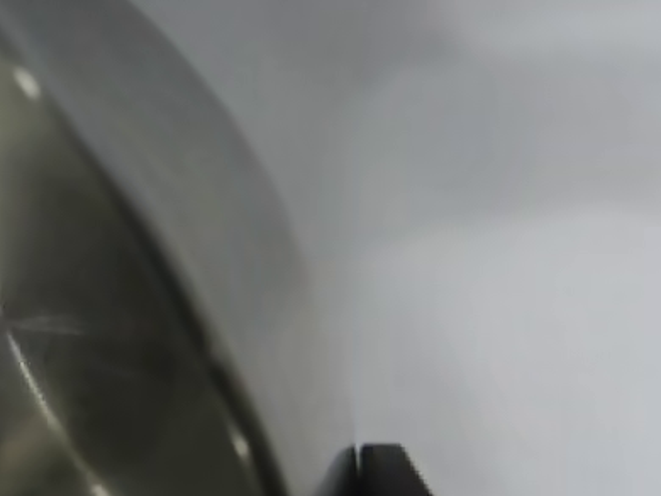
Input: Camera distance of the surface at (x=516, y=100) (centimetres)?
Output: 19.2 centimetres
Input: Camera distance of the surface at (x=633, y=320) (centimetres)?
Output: 19.0 centimetres
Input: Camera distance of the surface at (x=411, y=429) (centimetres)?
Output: 21.3 centimetres
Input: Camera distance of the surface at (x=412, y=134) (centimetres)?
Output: 20.2 centimetres
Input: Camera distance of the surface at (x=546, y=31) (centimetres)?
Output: 18.8 centimetres
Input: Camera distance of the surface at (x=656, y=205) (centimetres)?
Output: 18.5 centimetres
